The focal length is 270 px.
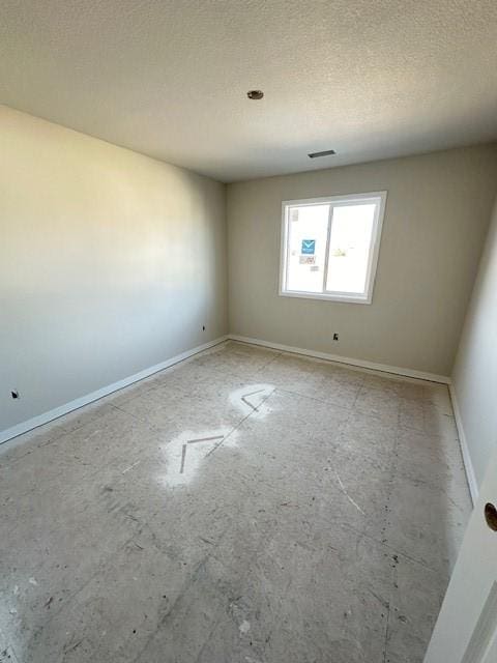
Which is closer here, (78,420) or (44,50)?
(44,50)

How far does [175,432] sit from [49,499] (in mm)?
921

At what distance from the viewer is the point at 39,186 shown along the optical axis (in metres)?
2.22

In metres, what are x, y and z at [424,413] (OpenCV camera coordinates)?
(1.74, 0.82, 2.66)

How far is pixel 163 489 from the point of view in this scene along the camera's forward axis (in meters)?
1.80

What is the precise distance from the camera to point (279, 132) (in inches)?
93.4

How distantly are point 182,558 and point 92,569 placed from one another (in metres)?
0.44

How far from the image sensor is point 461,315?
3.01 m

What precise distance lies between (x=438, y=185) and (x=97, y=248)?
143 inches

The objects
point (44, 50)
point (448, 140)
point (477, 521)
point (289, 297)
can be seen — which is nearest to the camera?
point (477, 521)

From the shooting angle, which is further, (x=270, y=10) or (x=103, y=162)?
(x=103, y=162)

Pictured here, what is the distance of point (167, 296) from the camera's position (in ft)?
11.7

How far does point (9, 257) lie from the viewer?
6.97 feet

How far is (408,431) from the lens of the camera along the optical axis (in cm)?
240

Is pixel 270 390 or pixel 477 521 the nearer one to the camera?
pixel 477 521

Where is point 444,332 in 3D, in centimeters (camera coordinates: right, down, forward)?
(229, 1, 312)

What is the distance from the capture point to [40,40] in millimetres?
1339

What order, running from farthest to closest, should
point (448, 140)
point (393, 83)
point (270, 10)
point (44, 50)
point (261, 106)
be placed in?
point (448, 140), point (261, 106), point (393, 83), point (44, 50), point (270, 10)

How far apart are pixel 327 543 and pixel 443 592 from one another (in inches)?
20.9

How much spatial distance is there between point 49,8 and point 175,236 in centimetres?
239

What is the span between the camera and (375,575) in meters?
1.33

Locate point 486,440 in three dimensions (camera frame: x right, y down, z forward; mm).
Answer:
(1533, 705, 1727)

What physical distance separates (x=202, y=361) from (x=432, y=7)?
142 inches
